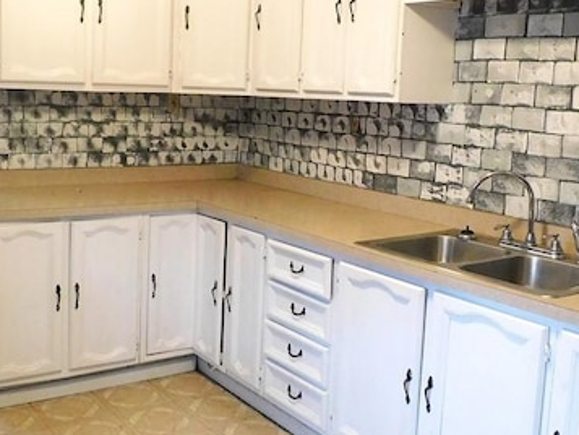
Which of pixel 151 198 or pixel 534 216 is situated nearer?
pixel 534 216

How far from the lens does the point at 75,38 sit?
3.31 m

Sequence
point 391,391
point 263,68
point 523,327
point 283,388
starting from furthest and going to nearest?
point 263,68 > point 283,388 > point 391,391 > point 523,327

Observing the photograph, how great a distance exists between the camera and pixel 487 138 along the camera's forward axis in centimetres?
295

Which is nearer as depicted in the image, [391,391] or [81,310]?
[391,391]

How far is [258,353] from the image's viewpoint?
10.4 ft

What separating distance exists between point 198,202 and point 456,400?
1.58m

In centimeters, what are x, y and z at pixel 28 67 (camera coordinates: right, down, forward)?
(-120, -69, 320)

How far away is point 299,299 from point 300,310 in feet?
0.15

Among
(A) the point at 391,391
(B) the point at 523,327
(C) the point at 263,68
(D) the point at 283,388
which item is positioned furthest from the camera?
(C) the point at 263,68

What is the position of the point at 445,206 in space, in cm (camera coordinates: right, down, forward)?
(64, -5, 312)

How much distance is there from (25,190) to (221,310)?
1128mm

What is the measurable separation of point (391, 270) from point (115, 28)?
1858 millimetres

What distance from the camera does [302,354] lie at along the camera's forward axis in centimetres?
293

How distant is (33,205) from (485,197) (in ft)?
6.11

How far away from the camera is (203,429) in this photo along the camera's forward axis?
3.05 metres

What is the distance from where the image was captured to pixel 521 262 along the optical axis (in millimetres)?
2678

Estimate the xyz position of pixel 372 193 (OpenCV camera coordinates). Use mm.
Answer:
(378, -111, 3451)

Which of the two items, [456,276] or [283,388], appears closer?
[456,276]

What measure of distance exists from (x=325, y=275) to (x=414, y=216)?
0.66m

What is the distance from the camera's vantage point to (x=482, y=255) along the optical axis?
2.82m

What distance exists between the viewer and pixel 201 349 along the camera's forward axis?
3.52 m

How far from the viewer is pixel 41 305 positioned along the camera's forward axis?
309 cm
